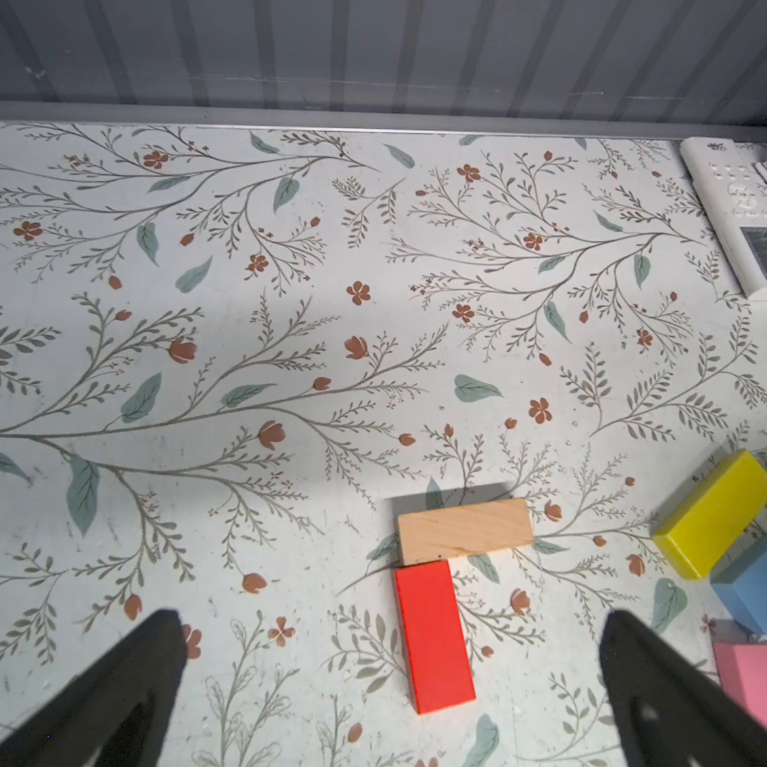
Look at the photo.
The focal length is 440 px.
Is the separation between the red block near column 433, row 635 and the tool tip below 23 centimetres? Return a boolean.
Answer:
True
